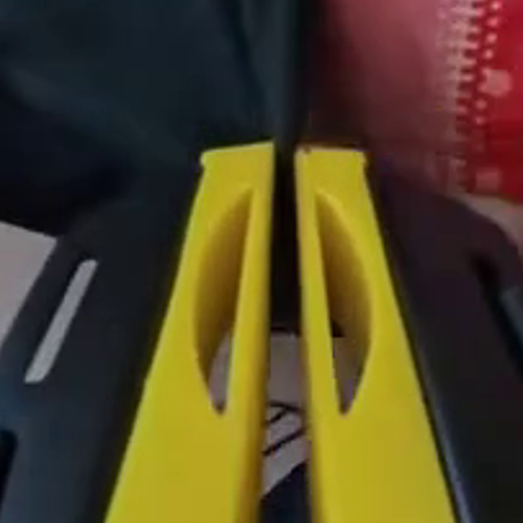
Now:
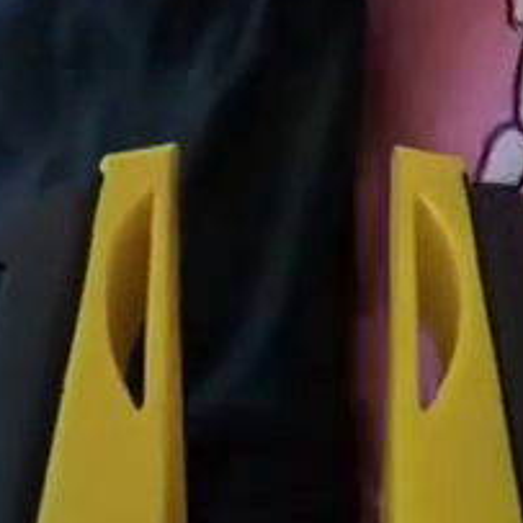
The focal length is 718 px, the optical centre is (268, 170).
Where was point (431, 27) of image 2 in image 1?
out of view
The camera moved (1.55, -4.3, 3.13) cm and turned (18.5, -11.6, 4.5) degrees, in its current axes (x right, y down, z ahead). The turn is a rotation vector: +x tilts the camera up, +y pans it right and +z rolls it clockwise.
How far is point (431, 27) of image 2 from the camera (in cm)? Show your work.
In image 1: out of view, so can't triangulate
Depth by eye ≈ 23.1 cm
